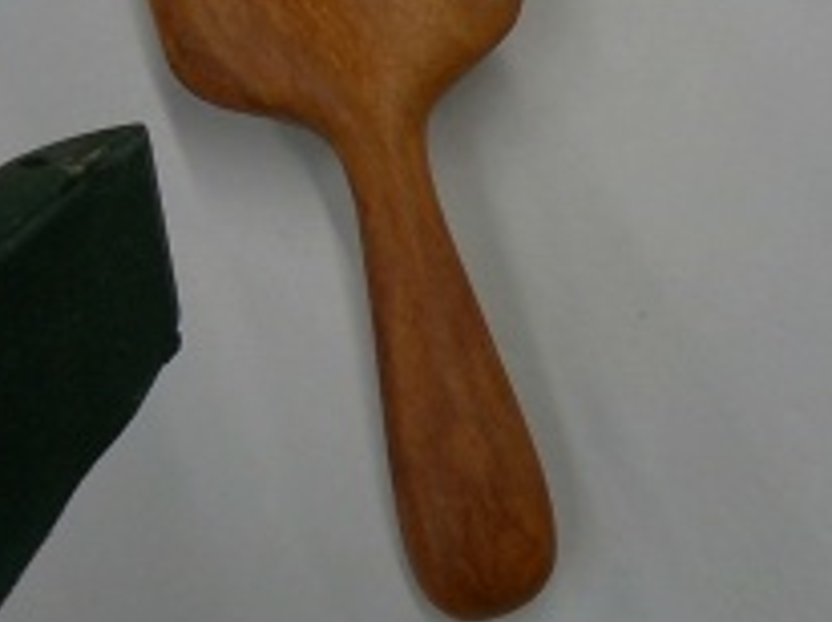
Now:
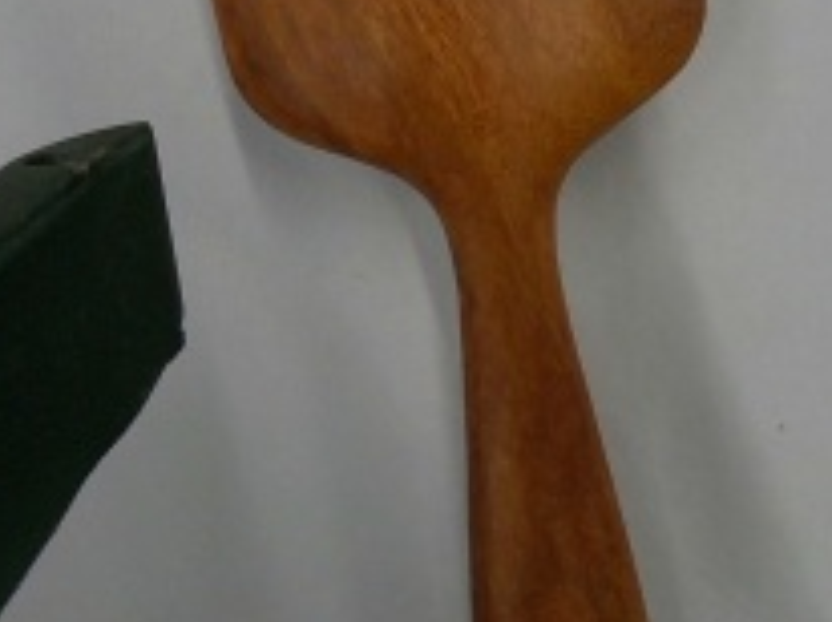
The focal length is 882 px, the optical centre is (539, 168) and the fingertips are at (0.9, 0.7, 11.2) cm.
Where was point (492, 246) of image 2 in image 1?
[376, 161]
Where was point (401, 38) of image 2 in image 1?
[293, 14]
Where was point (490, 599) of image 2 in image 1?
[401, 444]
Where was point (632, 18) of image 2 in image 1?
out of view
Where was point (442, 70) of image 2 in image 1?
[325, 33]
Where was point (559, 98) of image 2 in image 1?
[415, 47]
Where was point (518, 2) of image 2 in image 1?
out of view
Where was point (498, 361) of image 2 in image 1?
[389, 250]
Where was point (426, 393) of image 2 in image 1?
[340, 323]
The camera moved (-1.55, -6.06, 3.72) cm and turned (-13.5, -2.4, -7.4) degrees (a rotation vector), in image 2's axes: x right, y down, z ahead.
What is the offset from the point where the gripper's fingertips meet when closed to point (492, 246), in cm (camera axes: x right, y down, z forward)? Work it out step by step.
Match in image 1: (376, 161)
Lens distortion: small
Without the rotation = (376, 161) rotated by (13.5, 2.4, 7.4) degrees = (425, -69)
Parallax in y = -69 - 246 = -315 px
Pixels from centre = -69 - 168 = -237 px
Depth = (focal length * move down - pixels from centre * move ahead) / parallax = (882 * (-6.06) - (-237) * 3.72) / (-315) = (-5344.92 - (-881.64)) / (-315) = -4463.28 / (-315) = 14.2 cm
Right of the camera = (x - centre x) * depth / focal length = (492 - 539) * 14.2 / 882 = -0.8 cm
Down from the camera = (y - centre y) * depth / focal length = (246 - 168) * 14.2 / 882 = 1.3 cm
Offset = (right, down, depth) - fingertips = (-0.8, 1.3, 14.2) - (0.9, 0.7, 11.2) = (-1.7, 0.6, 3.0) cm
Between the fingers? no
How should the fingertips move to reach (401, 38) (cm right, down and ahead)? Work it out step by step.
Match in image 1: (293, 14)
Lens distortion: small
Without the rotation = (293, 14) rotated by (13.5, 2.4, 7.4) degrees = (352, -241)
Parallax in y = -241 - 38 = -279 px
Pixels from centre = -241 - 168 = -409 px
Depth = (focal length * move down - pixels from centre * move ahead) / parallax = (882 * (-6.06) - (-409) * 3.72) / (-279) = (-5344.92 - (-1521.48)) / (-279) = -3823.44 / (-279) = 13.7 cm
Right of the camera = (x - centre x) * depth / focal length = (401 - 539) * 13.7 / 882 = -2.1 cm
Down from the camera = (y - centre y) * depth / focal length = (38 - 168) * 13.7 / 882 = -2.0 cm
Offset = (right, down, depth) - fingertips = (-2.1, -2.0, 13.7) - (0.9, 0.7, 11.2) = (-3.0, -2.7, 2.5) cm
Between the fingers? no
